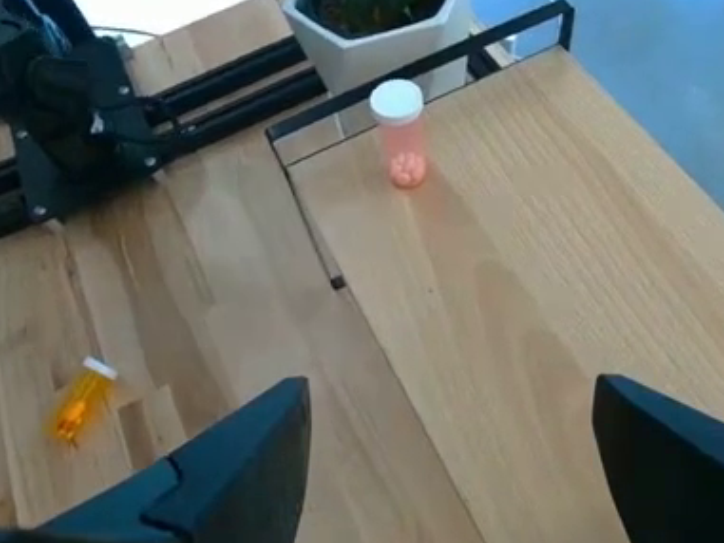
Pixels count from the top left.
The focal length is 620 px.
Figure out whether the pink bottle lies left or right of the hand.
left
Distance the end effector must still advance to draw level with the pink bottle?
23.5 cm
